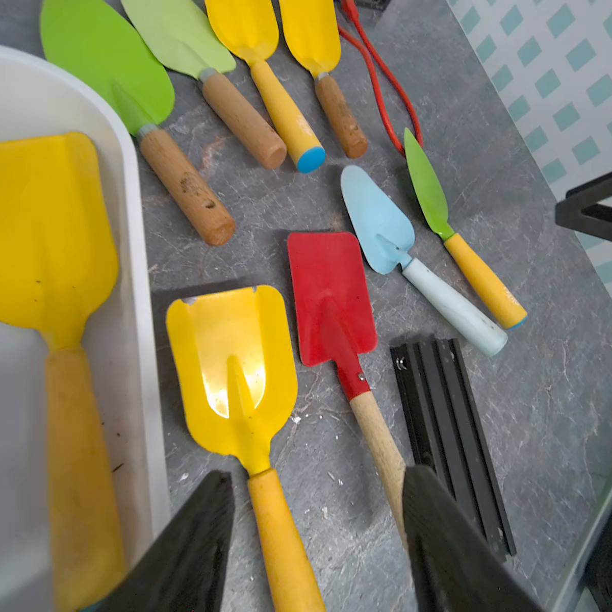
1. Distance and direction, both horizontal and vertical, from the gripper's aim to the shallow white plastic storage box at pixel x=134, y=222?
Left: 3.1 inches, up: 1.9 inches.
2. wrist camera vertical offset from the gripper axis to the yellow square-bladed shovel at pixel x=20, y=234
Up: 1.4 inches.
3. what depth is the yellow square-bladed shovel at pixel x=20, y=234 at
Approximately 6.7 inches.
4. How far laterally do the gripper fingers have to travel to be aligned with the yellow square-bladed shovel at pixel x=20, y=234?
Left: 5.8 inches.
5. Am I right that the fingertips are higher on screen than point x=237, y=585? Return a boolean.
True.
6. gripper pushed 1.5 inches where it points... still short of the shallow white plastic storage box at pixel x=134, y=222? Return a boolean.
True
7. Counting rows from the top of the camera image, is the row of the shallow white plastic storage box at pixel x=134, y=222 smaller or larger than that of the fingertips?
Smaller.
